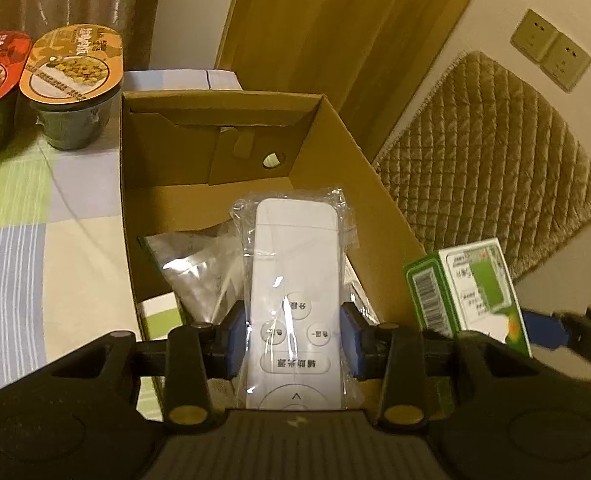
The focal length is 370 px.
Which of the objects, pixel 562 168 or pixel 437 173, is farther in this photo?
pixel 437 173

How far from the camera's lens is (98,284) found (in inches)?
12.05

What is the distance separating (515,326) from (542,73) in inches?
23.69

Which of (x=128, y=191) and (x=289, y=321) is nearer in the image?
(x=289, y=321)

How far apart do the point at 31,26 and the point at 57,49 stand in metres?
1.015

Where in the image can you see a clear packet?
(200, 271)

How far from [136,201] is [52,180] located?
4.18 inches

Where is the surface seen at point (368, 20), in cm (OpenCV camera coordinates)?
(13.4, -40.1, 58.4)

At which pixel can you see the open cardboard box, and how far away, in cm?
[225,103], 33.0 cm

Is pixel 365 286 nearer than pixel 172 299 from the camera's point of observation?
No

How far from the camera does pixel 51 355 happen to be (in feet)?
0.828

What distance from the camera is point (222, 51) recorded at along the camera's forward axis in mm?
542

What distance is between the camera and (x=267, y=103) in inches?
13.68

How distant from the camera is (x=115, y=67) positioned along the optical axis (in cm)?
35.9

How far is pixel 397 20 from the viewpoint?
603 millimetres

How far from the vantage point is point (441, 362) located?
0.295 ft

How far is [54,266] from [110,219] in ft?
0.259

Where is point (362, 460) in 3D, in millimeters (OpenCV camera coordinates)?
(11, 36, 52)

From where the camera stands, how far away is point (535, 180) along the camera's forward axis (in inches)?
21.09
